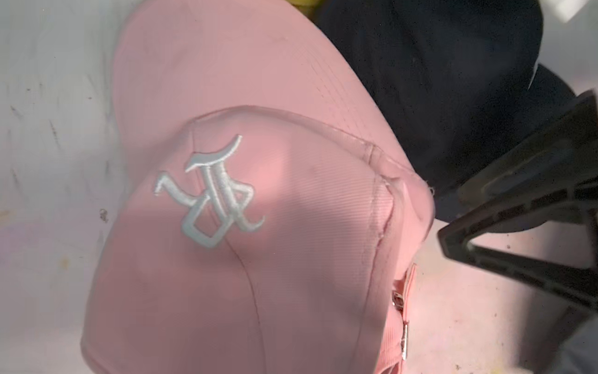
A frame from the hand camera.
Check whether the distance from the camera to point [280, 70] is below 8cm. No
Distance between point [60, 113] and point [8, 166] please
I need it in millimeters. Roughly 44mm in a straight line.
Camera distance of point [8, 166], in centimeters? 23.3cm or so.
